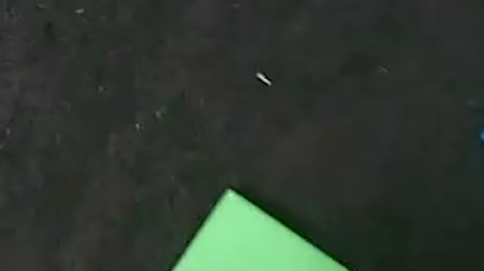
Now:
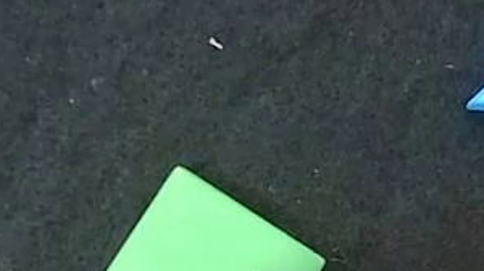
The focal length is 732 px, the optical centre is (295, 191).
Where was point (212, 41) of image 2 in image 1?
[259, 75]
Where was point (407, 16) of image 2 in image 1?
[435, 56]
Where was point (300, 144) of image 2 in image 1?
[336, 169]
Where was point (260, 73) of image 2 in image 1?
[302, 105]
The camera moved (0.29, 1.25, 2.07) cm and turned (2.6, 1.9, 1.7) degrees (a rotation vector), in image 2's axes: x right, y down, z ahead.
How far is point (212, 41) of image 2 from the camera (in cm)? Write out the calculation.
Match in image 1: (259, 75)
Lens distortion: small
Without the rotation = (259, 75) rotated by (-2.6, -1.9, -1.7) degrees = (232, 110)
Disparity in y = 110 - 41 = 69 px
Pixels from centre = 110 - 191 = -81 px
Depth = (focal length * move down - pixels from centre * move ahead) / disparity = (732 * 1.25 - (-81) * 2.07) / 69 = (915 - (-167.67)) / 69 = 1082.67 / 69 = 15.7 cm
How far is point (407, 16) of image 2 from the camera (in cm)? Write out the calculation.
Match in image 1: (435, 56)
Lens distortion: small
Without the rotation = (435, 56) rotated by (-2.6, -1.9, -1.7) degrees = (406, 87)
Disparity in y = 87 - 16 = 71 px
Pixels from centre = 87 - 191 = -104 px
Depth = (focal length * move down - pixels from centre * move ahead) / disparity = (732 * 1.25 - (-104) * 2.07) / 71 = (915 - (-215.28)) / 71 = 1130.28 / 71 = 15.9 cm
